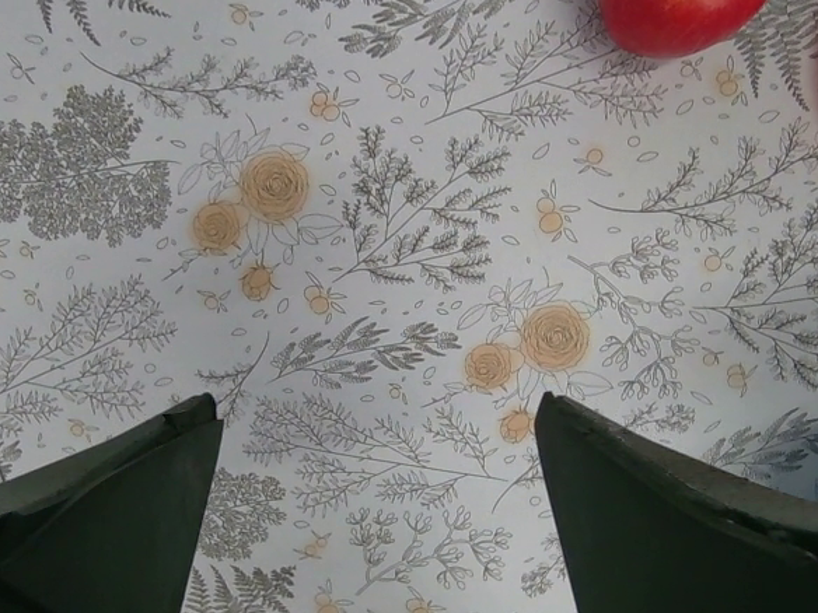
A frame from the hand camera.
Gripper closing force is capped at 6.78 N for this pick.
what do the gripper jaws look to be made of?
They look like dark plastic or rubber.

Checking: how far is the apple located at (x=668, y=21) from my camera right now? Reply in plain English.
The apple located at (x=668, y=21) sits about 23.9 cm away.

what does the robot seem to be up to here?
It seems to be moving its open, empty gripper over a table, possibly to pick up the red round object.

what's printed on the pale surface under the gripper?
grey leafy sprigs and orange roses

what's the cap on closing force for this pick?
The closing force is capped at 6.78 N.

